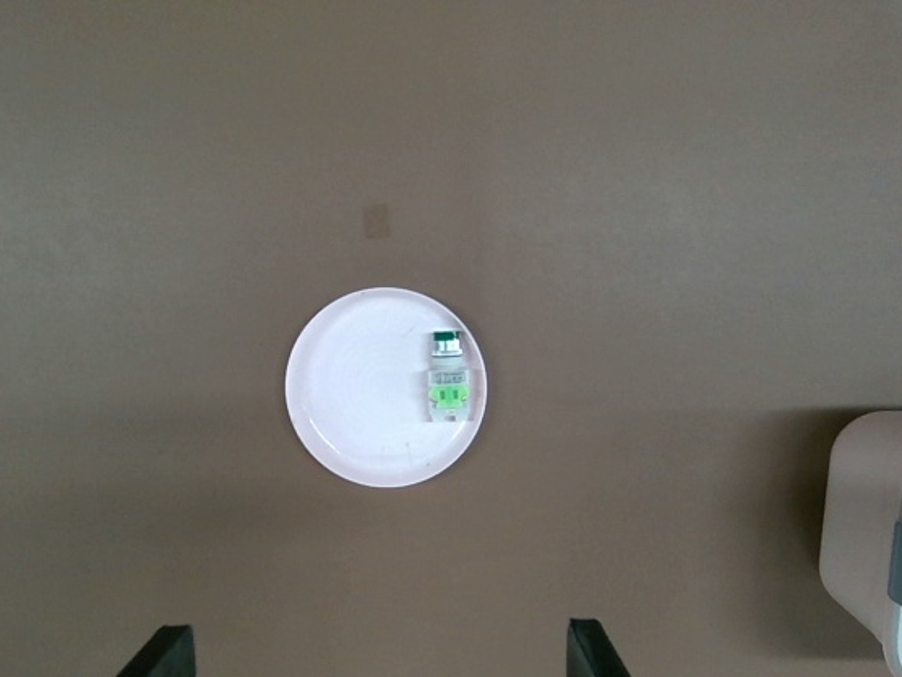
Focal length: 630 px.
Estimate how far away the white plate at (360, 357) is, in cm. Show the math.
Physical size ≈ 18.6 cm
Edge pixels: (286, 387), (485, 387)
Apparent size = 485 - 286 = 199 px
Depth = focal length * physical size / apparent size = 630 * 18.6 / 199 = 58.9 cm
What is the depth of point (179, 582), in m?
0.618
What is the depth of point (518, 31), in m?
0.546
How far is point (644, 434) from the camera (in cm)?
60.0
